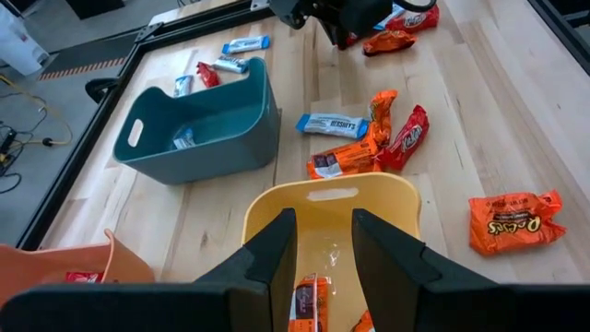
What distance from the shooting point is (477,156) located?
0.31m

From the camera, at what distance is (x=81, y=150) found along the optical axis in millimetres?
512

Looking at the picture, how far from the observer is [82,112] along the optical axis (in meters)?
2.38

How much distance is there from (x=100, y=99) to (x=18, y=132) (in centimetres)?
272.8

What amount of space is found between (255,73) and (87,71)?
3.16m

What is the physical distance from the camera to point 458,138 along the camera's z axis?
0.33 m

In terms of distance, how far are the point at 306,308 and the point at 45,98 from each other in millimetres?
3494

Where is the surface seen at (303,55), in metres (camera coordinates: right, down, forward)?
(0.010, -0.190, 0.503)

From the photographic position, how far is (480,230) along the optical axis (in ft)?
0.84

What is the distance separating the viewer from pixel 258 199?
10.29 inches

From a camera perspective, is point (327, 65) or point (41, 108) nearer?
point (327, 65)

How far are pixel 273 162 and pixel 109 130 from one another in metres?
0.36

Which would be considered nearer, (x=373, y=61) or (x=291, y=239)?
(x=291, y=239)

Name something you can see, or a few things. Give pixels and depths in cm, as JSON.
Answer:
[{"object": "yellow basket", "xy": [322, 188], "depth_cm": 26.4}]

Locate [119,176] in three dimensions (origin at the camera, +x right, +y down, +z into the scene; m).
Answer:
(-0.278, 0.012, 0.462)

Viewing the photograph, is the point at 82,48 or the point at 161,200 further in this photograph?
the point at 82,48

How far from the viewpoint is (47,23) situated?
12.805 ft

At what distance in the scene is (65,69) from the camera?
9.709ft
